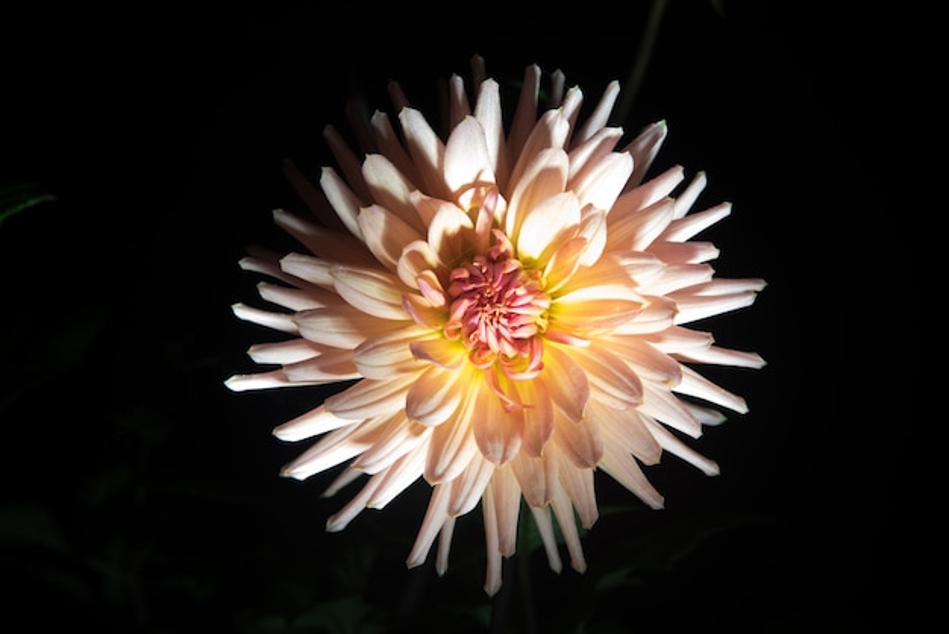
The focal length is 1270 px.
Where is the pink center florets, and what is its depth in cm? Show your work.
Location: (499, 313)
Edges: (481, 255), (519, 378)
Size in pixels = √((519 − 481)² + (378 − 255)²) = 129 px
Physical size ≈ 3.1 cm
Distance = focal length × physical size ÷ size in pixels = 1270 × 3.1 ÷ 129 = 30.5 cm
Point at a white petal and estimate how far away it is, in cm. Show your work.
Location: (370, 291)
Edges: (331, 270), (411, 317)
Size in pixels = √((411 − 331)² + (317 − 270)²) = 93 px
Physical size ≈ 2.2 cm
Distance = focal length × physical size ÷ size in pixels = 1270 × 2.2 ÷ 93 = 30.0 cm
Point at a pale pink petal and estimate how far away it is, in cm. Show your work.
Location: (491, 543)
Edges: (491, 480), (493, 595)
Size in pixels = √((493 − 491)² + (595 − 480)²) = 115 px
Physical size ≈ 2.9 cm
Distance = focal length × physical size ÷ size in pixels = 1270 × 2.9 ÷ 115 = 32.0 cm
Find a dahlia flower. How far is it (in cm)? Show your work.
Location: (494, 313)
Edges: (226, 381), (763, 281)
Size in pixels = √((763 − 226)² + (381 − 281)²) = 546 px
Physical size ≈ 13.2 cm
Distance = focal length × physical size ÷ size in pixels = 1270 × 13.2 ÷ 546 = 30.7 cm
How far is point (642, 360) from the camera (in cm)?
30.3
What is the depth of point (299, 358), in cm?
31.2
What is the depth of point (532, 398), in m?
0.31
